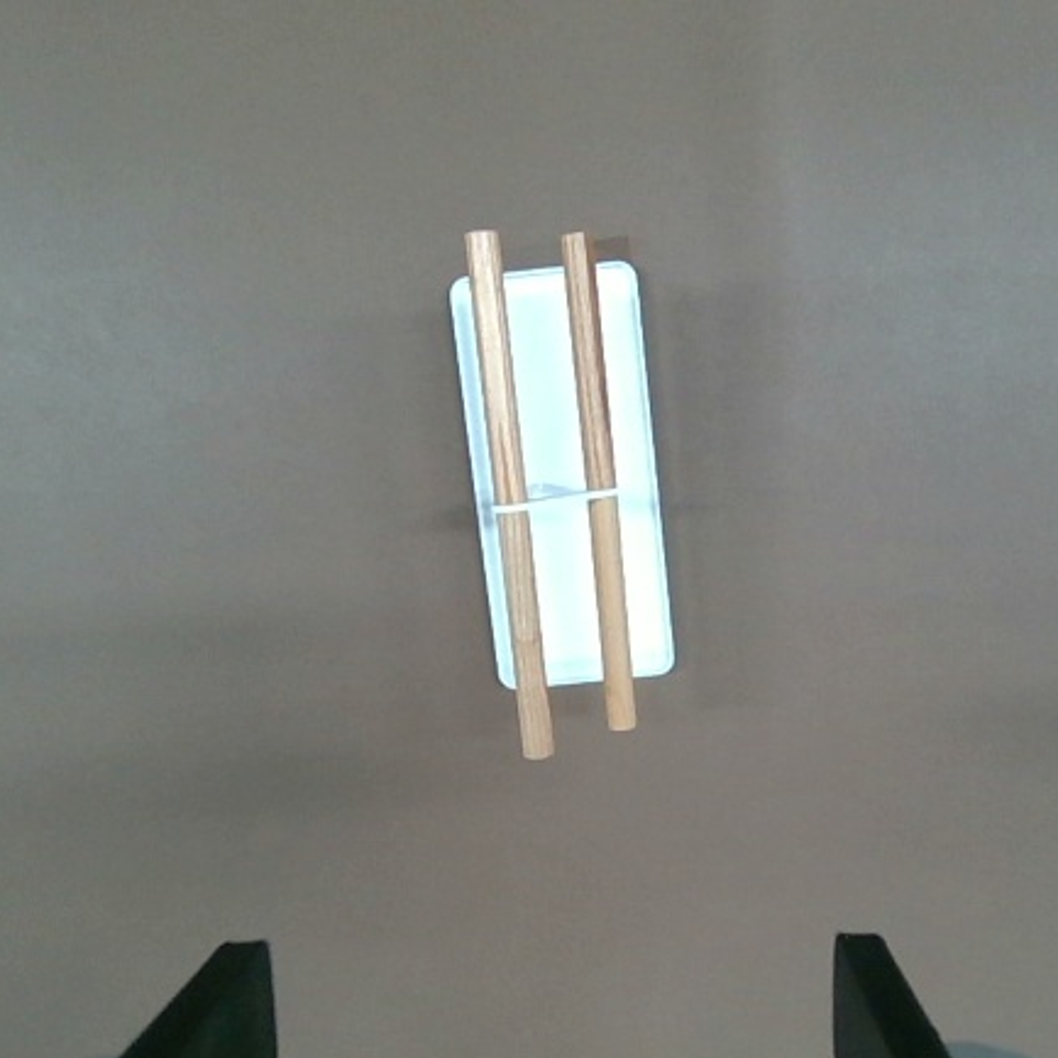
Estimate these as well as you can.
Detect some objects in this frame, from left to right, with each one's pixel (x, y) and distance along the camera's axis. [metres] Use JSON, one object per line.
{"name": "wooden dowel rod", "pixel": [485, 260], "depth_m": 0.404}
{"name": "white rectangular plastic tray", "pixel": [536, 301], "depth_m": 0.539}
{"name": "wooden dowel rod", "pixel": [577, 250], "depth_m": 0.429}

